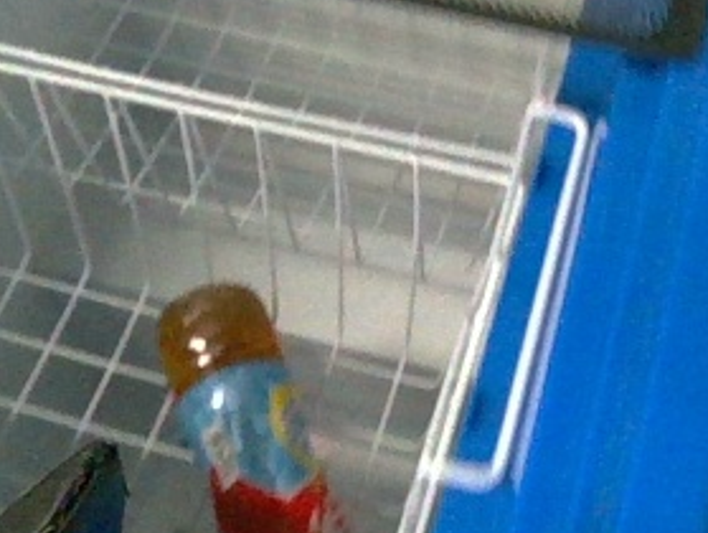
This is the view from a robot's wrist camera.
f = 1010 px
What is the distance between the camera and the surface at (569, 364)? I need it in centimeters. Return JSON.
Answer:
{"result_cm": 29.5}
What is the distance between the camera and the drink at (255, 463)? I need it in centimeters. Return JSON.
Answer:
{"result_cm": 47.3}
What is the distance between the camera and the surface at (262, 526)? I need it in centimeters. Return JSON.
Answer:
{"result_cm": 46.6}
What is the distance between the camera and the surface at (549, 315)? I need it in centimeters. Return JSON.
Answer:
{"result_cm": 30.9}
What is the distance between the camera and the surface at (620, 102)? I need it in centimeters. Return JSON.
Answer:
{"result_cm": 32.2}
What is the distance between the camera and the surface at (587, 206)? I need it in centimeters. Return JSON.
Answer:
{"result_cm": 31.5}
